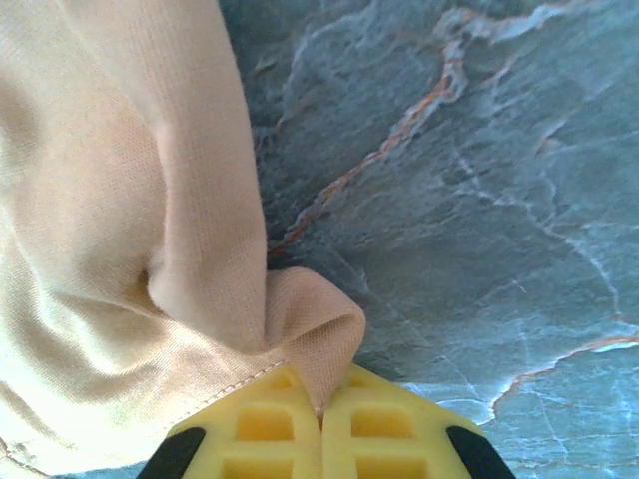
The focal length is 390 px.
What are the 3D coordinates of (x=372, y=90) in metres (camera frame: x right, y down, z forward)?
(0.007, -0.021, 0.056)

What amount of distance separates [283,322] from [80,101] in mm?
51

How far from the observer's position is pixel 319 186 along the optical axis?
6.7 centimetres

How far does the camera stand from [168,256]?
6.5 cm

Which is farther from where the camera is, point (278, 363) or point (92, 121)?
point (278, 363)

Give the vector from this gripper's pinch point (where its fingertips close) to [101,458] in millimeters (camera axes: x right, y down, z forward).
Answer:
(-77, 41, 39)

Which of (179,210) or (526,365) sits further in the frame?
(526,365)

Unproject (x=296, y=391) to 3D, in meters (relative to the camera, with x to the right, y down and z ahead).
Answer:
(-0.005, 0.030, 0.076)

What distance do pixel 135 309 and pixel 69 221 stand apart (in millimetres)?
22

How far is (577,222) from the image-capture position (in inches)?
2.47

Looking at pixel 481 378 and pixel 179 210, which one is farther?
pixel 481 378

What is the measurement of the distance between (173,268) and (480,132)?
5.3cm

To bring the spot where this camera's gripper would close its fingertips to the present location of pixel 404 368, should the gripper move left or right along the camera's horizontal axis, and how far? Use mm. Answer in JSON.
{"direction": "right", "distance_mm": 19}

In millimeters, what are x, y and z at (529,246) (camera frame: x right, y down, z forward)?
(35, 2, 67)

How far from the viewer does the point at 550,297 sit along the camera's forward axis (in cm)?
7.2

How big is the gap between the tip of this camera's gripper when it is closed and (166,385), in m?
0.041

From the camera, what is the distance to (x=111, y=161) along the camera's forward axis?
0.066 meters

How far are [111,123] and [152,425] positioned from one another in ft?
0.284

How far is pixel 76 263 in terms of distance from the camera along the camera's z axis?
72 mm

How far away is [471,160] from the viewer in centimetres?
6.0

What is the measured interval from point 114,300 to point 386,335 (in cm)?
5.7

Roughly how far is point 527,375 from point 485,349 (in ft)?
0.041

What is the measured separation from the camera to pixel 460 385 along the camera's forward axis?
91 millimetres

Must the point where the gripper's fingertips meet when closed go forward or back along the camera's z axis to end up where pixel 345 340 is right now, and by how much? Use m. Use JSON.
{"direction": "back", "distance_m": 0.019}

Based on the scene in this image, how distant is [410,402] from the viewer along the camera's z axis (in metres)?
0.071
